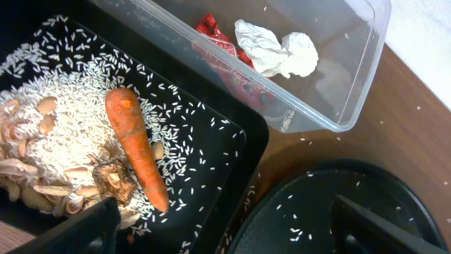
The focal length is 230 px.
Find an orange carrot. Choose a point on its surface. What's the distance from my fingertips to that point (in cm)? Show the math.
Where the fingertips would meet: at (223, 208), depth: about 9.5 cm
Orange carrot: at (124, 113), depth: about 21.4 cm
Ahead = object depth - fingertip depth = 21.4 - 9.5 = 11.9 cm
Right of the fingertips: about -9.4 cm
Down from the fingertips: about -4.7 cm
Distance = sqrt(ahead^2 + right^2 + down^2) = sqrt(11.9^2 + (-9.4)^2 + (-4.7)^2) = 15.9 cm
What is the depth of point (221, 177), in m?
0.263
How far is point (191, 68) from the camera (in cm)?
23.2
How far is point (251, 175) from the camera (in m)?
0.230
